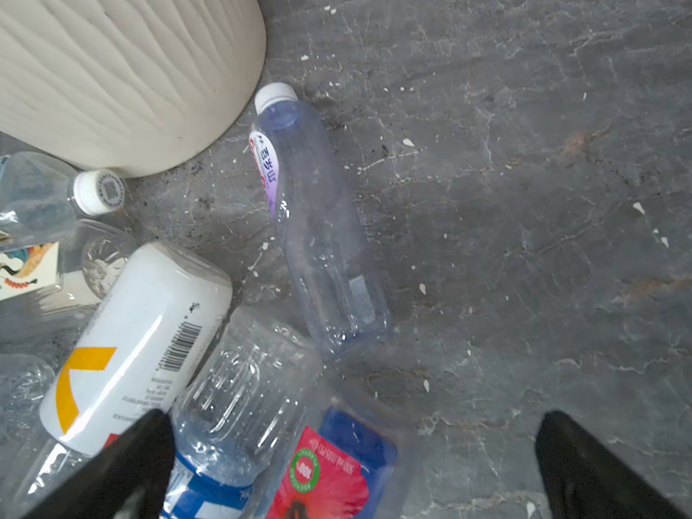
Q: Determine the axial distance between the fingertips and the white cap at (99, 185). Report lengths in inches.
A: 7.5 inches
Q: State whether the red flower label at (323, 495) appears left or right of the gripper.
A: left
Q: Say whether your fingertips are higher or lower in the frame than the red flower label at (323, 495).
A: higher
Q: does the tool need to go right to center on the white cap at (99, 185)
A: no
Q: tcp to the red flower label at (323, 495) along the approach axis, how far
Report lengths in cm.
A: 3.5 centimetres
